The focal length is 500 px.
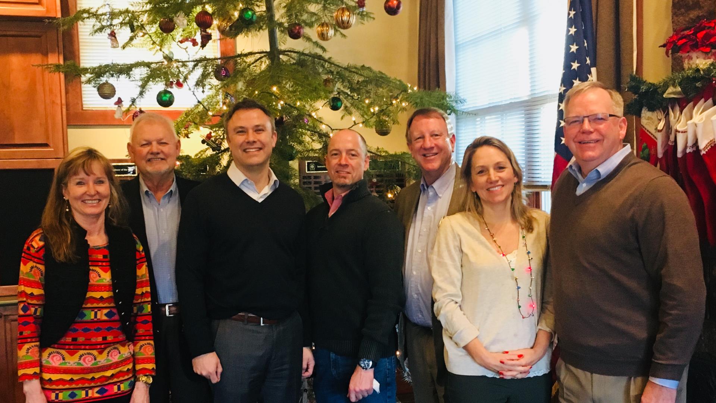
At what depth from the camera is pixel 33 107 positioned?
308 cm

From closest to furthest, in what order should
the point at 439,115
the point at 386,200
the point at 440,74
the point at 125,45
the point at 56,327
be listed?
1. the point at 56,327
2. the point at 439,115
3. the point at 125,45
4. the point at 386,200
5. the point at 440,74

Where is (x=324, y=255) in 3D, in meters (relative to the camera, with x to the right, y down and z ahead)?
(-0.13, 0.20, 1.91)

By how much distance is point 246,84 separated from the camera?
2.50m

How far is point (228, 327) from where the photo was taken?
72.0 inches

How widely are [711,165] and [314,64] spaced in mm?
1807

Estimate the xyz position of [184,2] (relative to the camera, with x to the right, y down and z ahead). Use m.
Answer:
(-0.81, -0.93, 2.35)

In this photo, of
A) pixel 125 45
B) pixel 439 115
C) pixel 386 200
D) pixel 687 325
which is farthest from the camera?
pixel 386 200

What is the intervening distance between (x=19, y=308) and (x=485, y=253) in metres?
1.54

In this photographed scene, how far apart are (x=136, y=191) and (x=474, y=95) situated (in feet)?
8.81

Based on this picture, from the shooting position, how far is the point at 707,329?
1668mm

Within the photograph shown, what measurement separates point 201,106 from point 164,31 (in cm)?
59

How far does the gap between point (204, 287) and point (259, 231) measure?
11.6 inches

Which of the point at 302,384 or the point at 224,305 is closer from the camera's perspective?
the point at 224,305

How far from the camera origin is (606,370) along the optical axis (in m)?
1.52

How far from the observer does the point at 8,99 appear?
303 cm

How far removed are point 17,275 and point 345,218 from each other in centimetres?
238

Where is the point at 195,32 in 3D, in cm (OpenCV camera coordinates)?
(-97, -101, 302)

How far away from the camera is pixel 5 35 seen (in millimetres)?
3018

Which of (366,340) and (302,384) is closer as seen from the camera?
(366,340)

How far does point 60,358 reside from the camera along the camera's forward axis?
1651 mm

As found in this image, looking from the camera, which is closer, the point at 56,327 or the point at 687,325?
the point at 687,325

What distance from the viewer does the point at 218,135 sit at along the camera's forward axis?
2633mm
